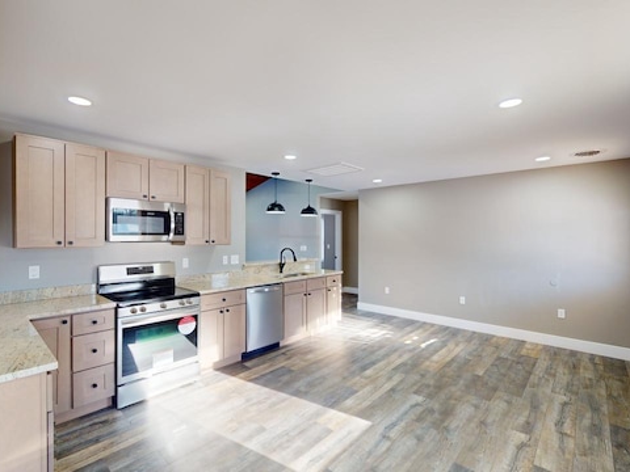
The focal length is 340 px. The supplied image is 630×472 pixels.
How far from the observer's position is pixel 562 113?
2731mm

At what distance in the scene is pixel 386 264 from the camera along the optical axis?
6.41 m

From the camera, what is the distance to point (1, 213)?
273cm

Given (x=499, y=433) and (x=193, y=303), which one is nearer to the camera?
(x=499, y=433)

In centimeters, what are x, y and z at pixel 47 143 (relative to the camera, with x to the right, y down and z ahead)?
(-223, -77, 271)

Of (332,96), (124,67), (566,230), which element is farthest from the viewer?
(566,230)

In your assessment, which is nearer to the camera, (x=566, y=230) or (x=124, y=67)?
(x=124, y=67)

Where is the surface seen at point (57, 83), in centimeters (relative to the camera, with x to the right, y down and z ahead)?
(-166, -98, 209)

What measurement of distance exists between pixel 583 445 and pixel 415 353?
1922mm

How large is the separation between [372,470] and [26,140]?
3.53m

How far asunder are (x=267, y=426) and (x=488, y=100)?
2.92 meters

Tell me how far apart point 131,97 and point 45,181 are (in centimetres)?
115

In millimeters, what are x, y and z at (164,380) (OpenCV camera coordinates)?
(-1404, 1347, 3073)

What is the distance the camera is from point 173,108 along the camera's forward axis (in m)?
2.53

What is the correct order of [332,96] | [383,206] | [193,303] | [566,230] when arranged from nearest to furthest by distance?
[332,96] → [193,303] → [566,230] → [383,206]

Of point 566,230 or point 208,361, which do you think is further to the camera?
point 566,230

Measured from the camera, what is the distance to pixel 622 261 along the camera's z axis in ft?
14.1

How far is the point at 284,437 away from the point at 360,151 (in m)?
2.88

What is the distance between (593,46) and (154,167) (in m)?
3.47

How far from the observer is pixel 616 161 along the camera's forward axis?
4.33 m

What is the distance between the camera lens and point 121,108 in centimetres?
250

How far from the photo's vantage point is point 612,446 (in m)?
2.51

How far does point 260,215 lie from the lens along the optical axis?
722 cm
